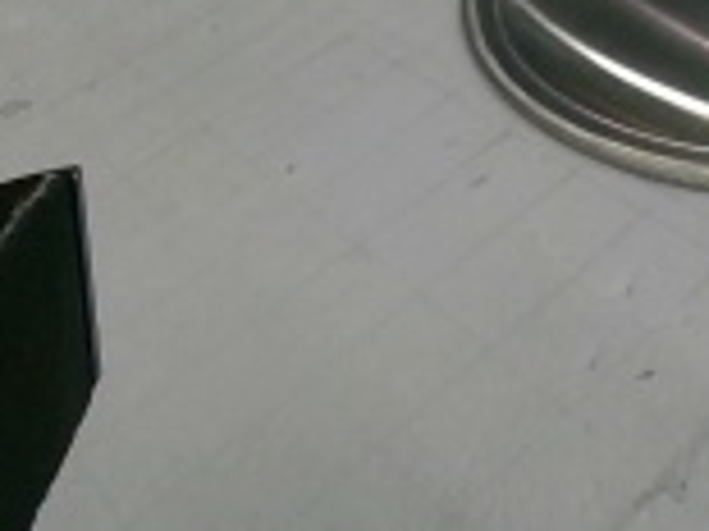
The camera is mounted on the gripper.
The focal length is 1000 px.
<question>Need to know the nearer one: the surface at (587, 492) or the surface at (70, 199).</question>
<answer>The surface at (70, 199), it seems.</answer>
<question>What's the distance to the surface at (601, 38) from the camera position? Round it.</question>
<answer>Depth: 23 cm.</answer>
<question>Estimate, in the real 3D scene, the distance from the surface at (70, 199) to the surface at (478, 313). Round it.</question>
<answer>Straight line: 11 cm.</answer>
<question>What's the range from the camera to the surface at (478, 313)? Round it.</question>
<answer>The depth is 19 cm.</answer>
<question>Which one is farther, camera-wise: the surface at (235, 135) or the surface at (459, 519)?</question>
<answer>The surface at (235, 135) is further.</answer>
